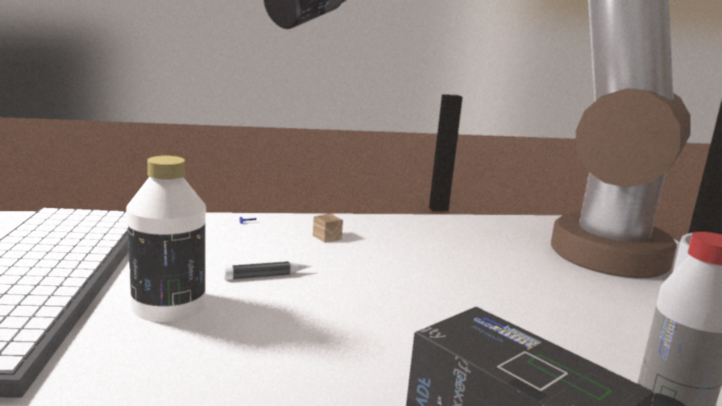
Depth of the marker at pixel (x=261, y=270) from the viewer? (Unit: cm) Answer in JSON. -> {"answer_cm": 62.5}
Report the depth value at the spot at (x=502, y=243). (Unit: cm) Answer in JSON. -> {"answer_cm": 78.4}
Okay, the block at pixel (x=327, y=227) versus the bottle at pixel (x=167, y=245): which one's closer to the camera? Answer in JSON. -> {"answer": "bottle"}
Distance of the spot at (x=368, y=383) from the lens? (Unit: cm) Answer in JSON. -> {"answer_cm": 46.5}
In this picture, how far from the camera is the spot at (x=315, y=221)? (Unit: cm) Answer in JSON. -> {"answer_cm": 74.8}
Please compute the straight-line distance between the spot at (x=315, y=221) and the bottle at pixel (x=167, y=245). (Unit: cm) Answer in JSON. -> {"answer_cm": 26.1}
